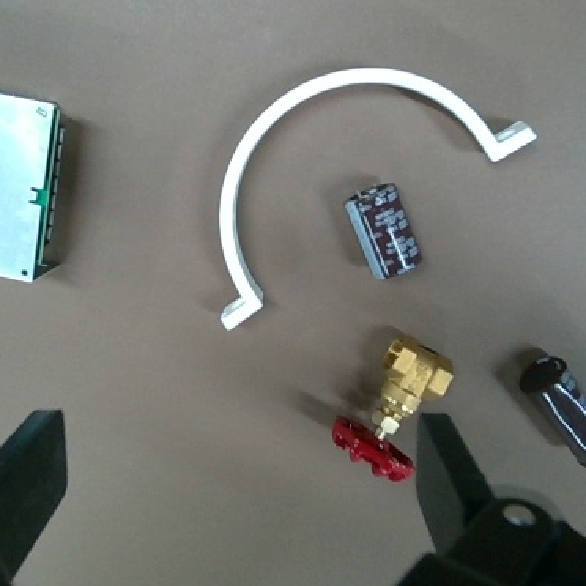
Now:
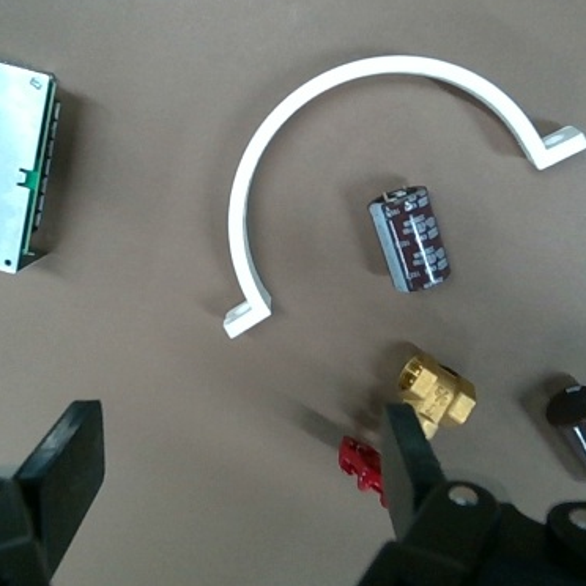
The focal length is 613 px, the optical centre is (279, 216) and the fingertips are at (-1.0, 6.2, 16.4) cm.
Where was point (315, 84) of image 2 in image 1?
[290, 97]
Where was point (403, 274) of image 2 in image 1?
[379, 263]
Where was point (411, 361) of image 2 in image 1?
[394, 343]
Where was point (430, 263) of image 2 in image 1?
[402, 251]
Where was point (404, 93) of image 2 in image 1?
[370, 101]
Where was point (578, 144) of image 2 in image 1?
[526, 137]
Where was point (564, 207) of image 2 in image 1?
[521, 194]
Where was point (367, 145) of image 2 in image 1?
[340, 149]
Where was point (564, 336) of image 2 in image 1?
[531, 311]
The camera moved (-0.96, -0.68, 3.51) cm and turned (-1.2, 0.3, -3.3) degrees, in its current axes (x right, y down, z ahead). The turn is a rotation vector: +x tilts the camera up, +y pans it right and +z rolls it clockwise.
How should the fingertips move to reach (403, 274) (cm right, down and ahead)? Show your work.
Match in image 1: (379, 263)
Lens distortion: small
Without the rotation = (379, 263) rotated by (1.2, -0.3, 3.3) degrees = (373, 256)
Shift in x = 373 - 403 = -30 px
Pixels from centre = 373 - 279 = 94 px
Depth = (focal length × move right - pixels from centre × move ahead) / shift = (613 × (-0.96) - 94 × 3.51) / (-30) = (-588.48 - 329.94) / (-30) = -918.42 / (-30) = 30.6 cm
Right of the camera = (x - centre x) × depth / focal length = (403 - 279) × 30.6 / 613 = 6.2 cm
Down from the camera = (y - centre y) × depth / focal length = (274 - 216) × 30.6 / 613 = 2.9 cm
From the fingertips = (right, down, depth) - fingertips = (6.2, 2.9, 30.6) - (-1.0, 6.2, 16.4) = (7.2, -3.3, 14.2) cm
If I closed now, would that point be between the fingertips? no
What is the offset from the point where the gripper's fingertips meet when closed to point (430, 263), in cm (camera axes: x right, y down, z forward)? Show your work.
Match in image 1: (402, 251)
Lens distortion: small
Without the rotation = (402, 251) rotated by (1.2, -0.3, 3.3) degrees = (397, 245)
Shift in x = 397 - 430 = -33 px
Pixels from centre = 397 - 279 = 118 px
Depth = (focal length × move right - pixels from centre × move ahead) / shift = (613 × (-0.96) - 118 × 3.51) / (-33) = (-588.48 - 414.18) / (-33) = -1002.66 / (-33) = 30.4 cm
Right of the camera = (x - centre x) × depth / focal length = (430 - 279) × 30.4 / 613 = 7.5 cm
Down from the camera = (y - centre y) × depth / focal length = (263 - 216) × 30.4 / 613 = 2.3 cm
From the fingertips = (right, down, depth) - fingertips = (7.5, 2.3, 30.4) - (-1.0, 6.2, 16.4) = (8.5, -3.9, 14.0) cm
If I closed now, would that point be between the fingertips? no
